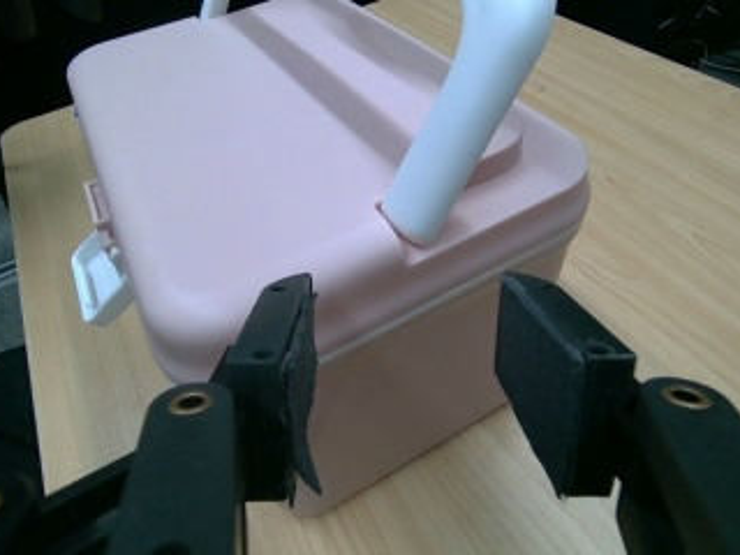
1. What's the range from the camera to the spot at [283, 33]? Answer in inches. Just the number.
9.3
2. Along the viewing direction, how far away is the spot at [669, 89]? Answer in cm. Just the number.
45.3
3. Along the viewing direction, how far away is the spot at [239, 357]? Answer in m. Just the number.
0.072
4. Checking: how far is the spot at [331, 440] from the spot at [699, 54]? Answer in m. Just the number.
1.910
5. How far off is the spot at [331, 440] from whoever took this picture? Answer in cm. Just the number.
18.9
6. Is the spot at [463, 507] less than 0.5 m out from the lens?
yes
